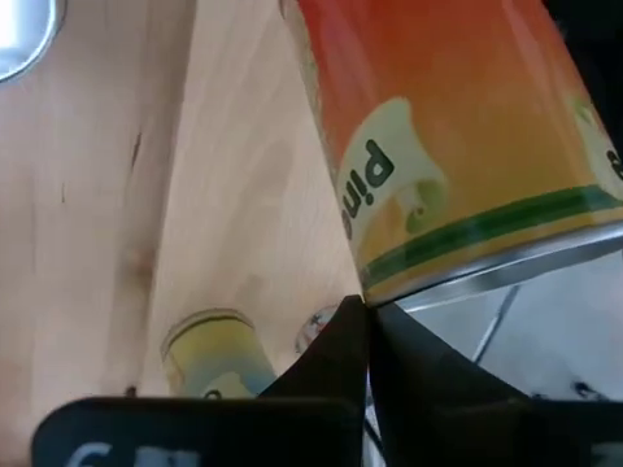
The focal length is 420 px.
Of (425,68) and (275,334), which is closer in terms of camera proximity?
(425,68)

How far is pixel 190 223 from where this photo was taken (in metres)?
0.253

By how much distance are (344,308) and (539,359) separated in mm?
2891

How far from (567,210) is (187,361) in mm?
233

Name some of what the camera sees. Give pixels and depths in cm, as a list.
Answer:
- orange-labelled can (464, 143): 7.7 cm

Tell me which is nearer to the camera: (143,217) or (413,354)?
(413,354)

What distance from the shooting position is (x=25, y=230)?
25.9 cm

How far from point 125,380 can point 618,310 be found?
3214mm

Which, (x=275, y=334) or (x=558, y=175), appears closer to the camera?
(x=558, y=175)

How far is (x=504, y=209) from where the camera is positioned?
7.2 cm

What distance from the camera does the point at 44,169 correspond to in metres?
0.248

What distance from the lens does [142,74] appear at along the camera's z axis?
0.812ft

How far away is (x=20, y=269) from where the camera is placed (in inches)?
10.56

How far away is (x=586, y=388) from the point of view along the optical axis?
2.983 m

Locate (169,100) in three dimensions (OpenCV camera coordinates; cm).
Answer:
(-8.7, -8.2, 26.0)

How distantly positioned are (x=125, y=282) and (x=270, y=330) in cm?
11.0

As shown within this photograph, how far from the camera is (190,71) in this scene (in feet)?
0.708

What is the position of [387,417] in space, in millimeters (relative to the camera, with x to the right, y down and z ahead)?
(15, 36, 82)
